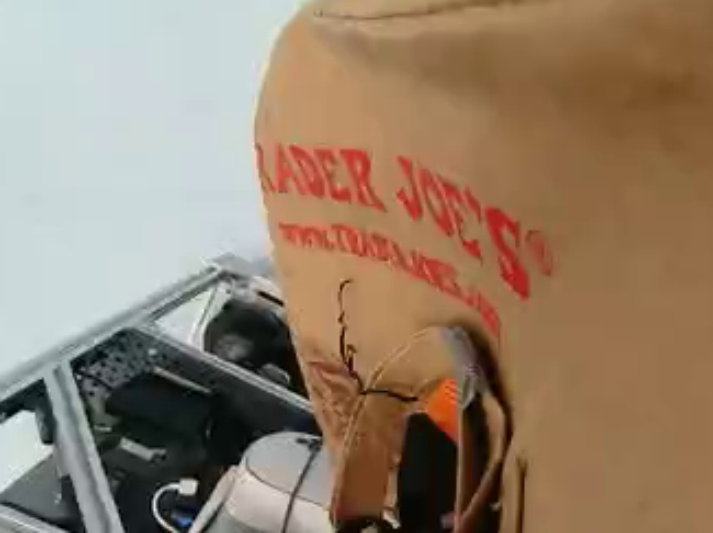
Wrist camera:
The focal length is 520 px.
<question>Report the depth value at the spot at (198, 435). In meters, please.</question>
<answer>0.513 m</answer>
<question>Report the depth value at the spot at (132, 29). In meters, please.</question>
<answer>0.832 m</answer>
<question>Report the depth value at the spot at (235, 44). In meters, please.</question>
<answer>0.806 m</answer>
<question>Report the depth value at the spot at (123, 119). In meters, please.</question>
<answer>0.868 m</answer>
